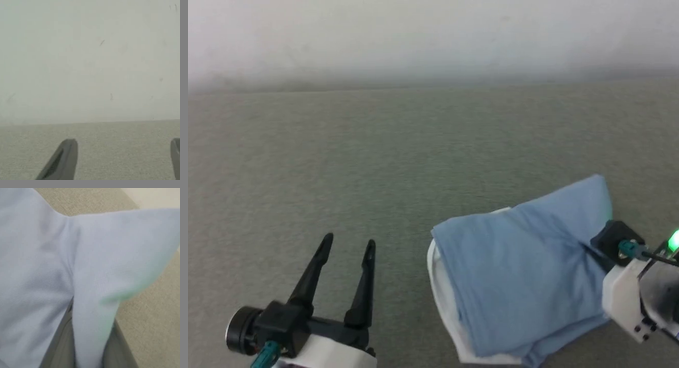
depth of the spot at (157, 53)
544 mm

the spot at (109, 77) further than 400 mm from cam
Yes

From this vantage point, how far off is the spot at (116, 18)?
508 mm

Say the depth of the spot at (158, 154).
305 mm

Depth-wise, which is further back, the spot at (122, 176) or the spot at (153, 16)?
The spot at (153, 16)

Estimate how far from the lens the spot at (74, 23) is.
508 mm

